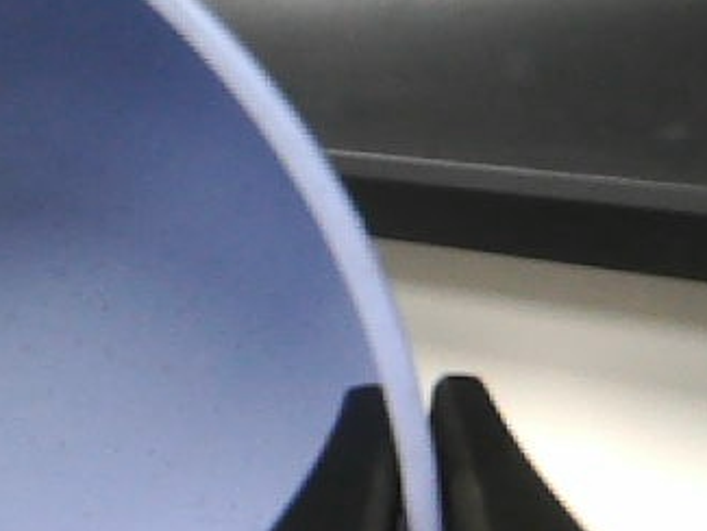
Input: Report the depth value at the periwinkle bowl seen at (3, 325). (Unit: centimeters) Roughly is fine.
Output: 15
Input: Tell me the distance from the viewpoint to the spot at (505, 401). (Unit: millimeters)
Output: 364
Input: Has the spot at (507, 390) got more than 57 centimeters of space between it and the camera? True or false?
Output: false
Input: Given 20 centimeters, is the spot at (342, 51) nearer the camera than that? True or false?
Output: false
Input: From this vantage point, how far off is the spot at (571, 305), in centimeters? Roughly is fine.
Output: 35
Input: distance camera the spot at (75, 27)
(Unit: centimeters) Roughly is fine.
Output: 13
